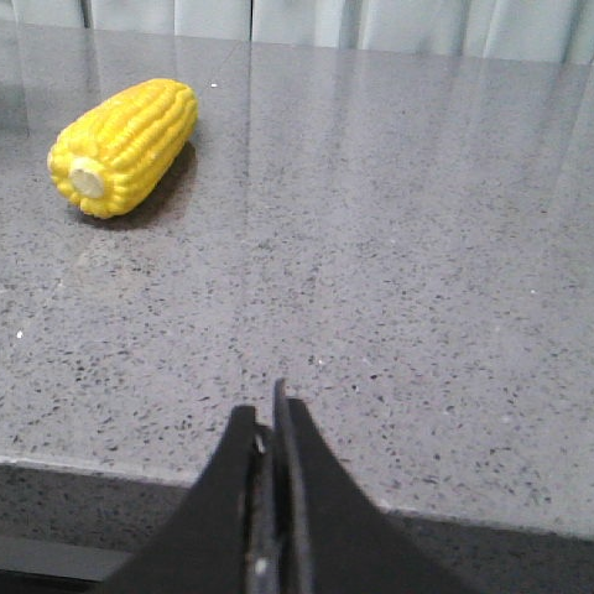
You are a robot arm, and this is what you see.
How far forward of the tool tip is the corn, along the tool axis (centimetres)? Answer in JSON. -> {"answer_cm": 19.5}
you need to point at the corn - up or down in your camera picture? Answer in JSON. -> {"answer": "up"}
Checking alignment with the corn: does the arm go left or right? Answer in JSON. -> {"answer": "left"}
